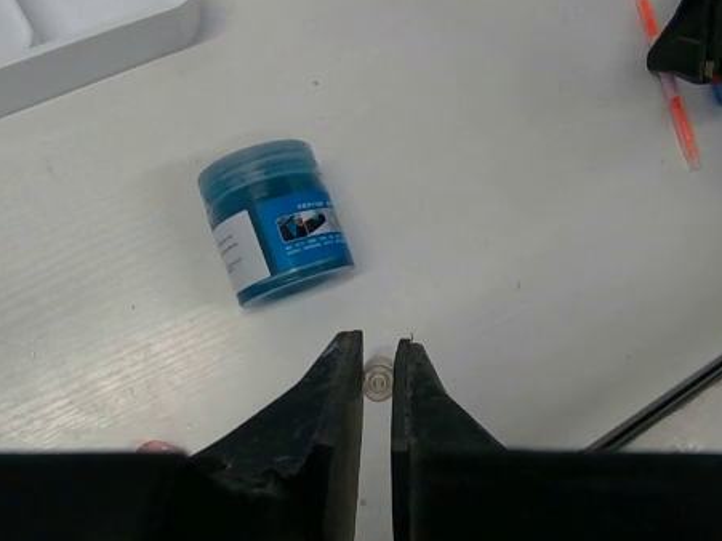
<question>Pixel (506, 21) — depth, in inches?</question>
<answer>17 in.</answer>
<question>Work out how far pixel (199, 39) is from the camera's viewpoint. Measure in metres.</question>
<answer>0.38 m.</answer>
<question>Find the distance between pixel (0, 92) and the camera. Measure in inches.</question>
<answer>13 in.</answer>
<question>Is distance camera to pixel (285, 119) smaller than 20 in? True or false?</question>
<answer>True.</answer>
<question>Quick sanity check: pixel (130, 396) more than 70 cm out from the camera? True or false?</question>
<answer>False.</answer>
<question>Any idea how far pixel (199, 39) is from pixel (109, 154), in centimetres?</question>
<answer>9 cm.</answer>
